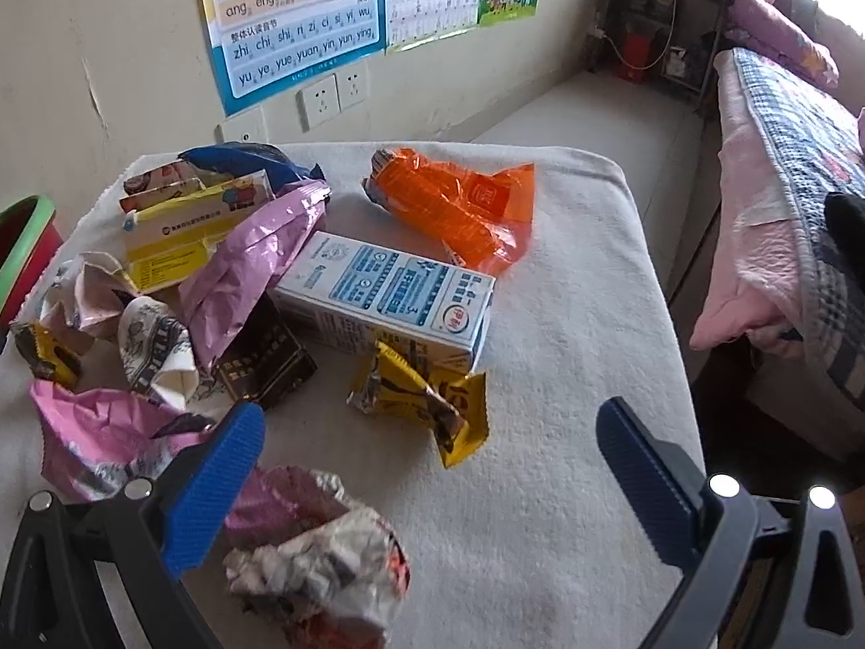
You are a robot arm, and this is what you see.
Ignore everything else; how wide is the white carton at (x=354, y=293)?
approx. 2.3 inches

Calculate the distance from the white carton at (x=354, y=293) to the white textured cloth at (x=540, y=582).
approx. 6.8 inches

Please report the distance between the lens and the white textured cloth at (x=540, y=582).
approx. 5.8 inches

